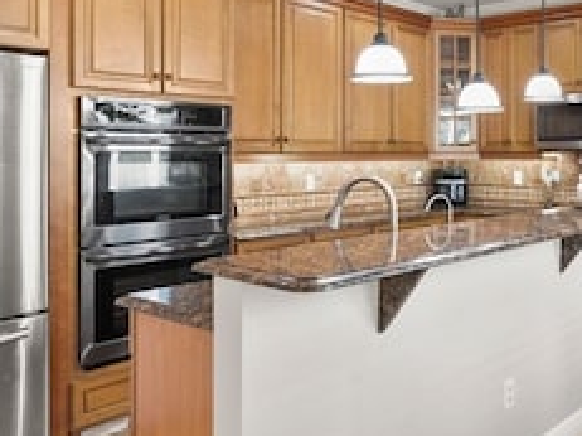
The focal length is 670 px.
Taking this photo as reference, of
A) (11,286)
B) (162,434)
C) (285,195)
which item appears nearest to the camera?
(162,434)

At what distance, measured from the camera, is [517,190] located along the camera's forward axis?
5.58 metres

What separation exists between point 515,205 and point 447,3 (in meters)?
1.88

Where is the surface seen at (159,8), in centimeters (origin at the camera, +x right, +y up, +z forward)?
(-63, 109, 366)

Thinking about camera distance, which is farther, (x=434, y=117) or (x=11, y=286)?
(x=434, y=117)

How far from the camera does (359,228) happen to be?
4754 mm

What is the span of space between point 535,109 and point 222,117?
2.52m

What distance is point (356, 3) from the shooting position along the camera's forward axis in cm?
486

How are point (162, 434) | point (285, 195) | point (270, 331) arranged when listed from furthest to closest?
point (285, 195) → point (162, 434) → point (270, 331)

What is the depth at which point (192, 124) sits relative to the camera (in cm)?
379

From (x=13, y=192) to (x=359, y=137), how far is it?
2444mm

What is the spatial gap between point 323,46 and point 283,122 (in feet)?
2.14

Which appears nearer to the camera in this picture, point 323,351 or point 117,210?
point 323,351

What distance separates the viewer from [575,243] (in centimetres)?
295

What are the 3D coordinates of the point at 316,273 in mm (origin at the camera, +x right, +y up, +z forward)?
(80, -132, 1742)

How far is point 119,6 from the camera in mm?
3529

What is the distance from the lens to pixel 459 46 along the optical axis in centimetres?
541

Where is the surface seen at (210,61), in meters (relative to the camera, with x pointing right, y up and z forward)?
(-0.40, 0.87, 3.87)

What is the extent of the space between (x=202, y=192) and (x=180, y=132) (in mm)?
350

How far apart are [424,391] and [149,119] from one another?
6.63 feet

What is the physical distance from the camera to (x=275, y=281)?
1721mm

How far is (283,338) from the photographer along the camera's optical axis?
6.42ft
